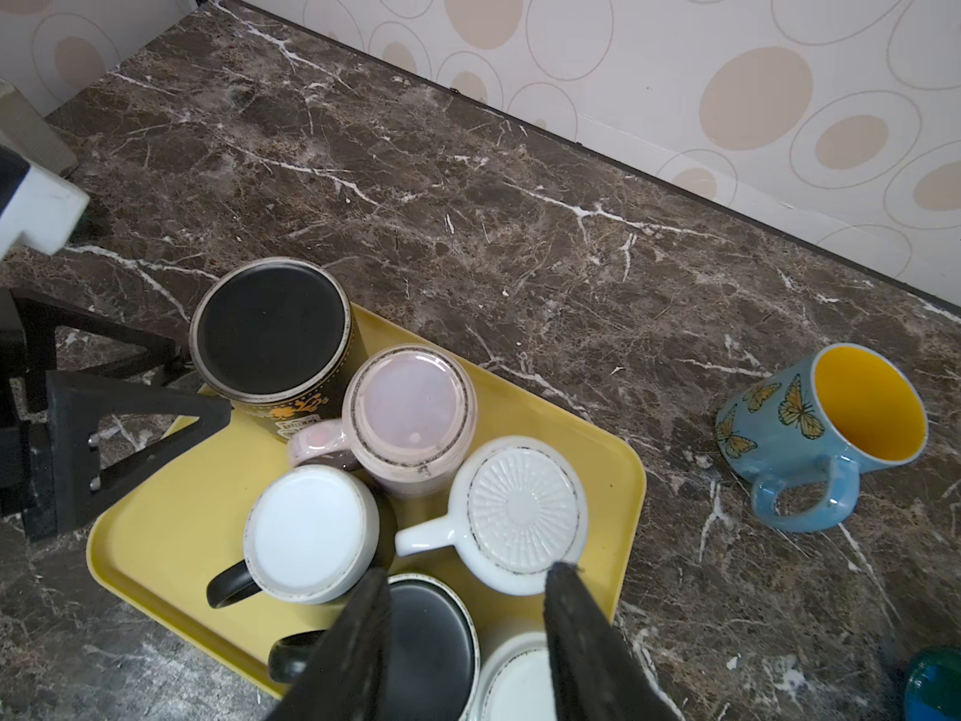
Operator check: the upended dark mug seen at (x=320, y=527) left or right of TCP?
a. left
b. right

a.

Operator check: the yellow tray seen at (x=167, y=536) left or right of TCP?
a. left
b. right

a.

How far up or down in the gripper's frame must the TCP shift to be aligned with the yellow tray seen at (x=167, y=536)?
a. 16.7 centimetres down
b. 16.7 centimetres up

a.

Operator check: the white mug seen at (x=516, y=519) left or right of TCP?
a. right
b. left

a.

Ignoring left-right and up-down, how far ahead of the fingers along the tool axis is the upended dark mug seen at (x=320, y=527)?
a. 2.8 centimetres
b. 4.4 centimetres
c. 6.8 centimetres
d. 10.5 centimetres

d.

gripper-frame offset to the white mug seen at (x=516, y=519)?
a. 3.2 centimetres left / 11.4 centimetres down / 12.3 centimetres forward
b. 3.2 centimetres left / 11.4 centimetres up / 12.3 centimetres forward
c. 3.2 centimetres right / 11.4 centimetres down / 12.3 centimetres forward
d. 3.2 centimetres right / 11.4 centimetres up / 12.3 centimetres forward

c.

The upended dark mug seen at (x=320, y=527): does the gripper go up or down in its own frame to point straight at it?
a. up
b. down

b.

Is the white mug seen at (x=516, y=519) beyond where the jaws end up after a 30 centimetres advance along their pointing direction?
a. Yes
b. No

b.

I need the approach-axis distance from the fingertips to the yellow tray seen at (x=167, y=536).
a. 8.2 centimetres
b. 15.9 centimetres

b.

